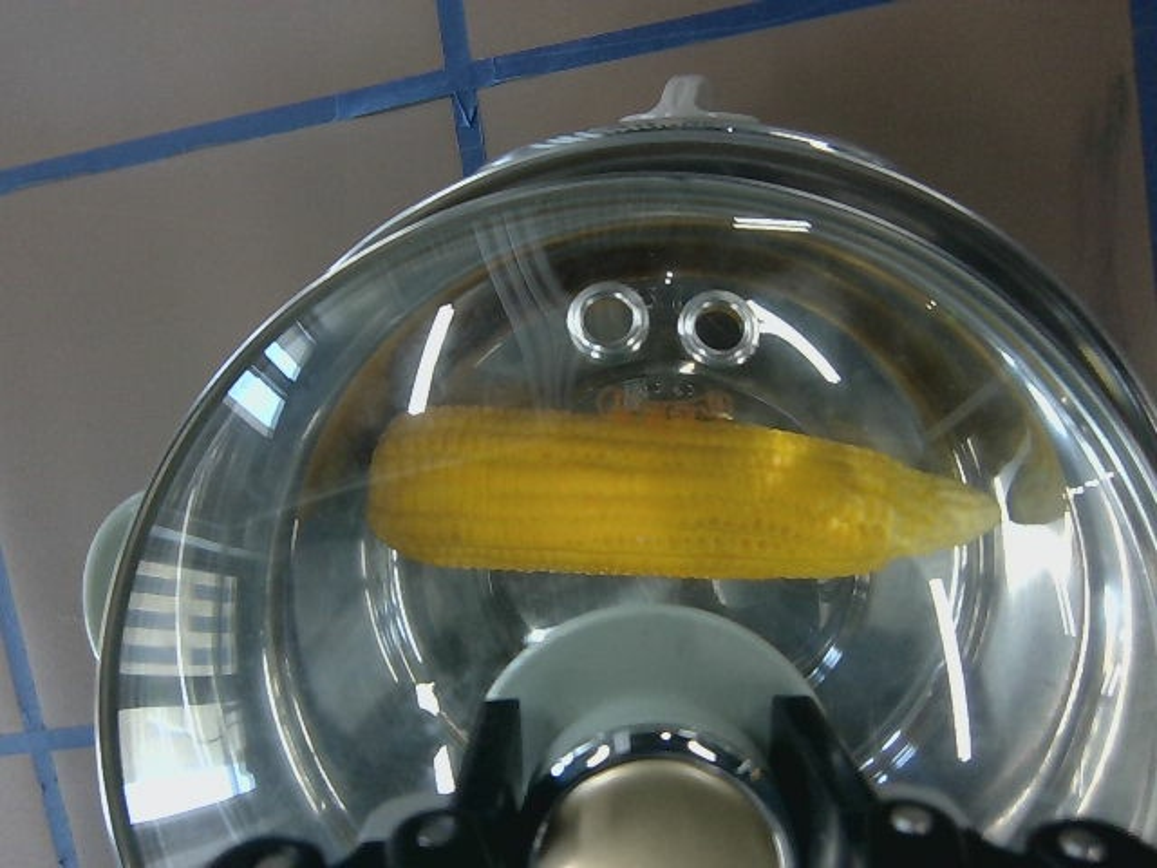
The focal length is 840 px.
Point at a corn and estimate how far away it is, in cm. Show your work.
Location: (476, 487)
Edges: (371, 483), (999, 512)
Apparent size = sqrt((999 - 371)^2 + (512 - 483)^2) = 629 px
Physical size ≈ 17.4 cm
Depth = focal length * physical size / apparent size = 840 * 17.4 / 629 = 23.2 cm
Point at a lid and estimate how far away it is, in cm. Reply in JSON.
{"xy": [584, 342], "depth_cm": 23.6}
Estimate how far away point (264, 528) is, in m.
0.209
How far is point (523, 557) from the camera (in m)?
0.237
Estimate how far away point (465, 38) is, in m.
0.312
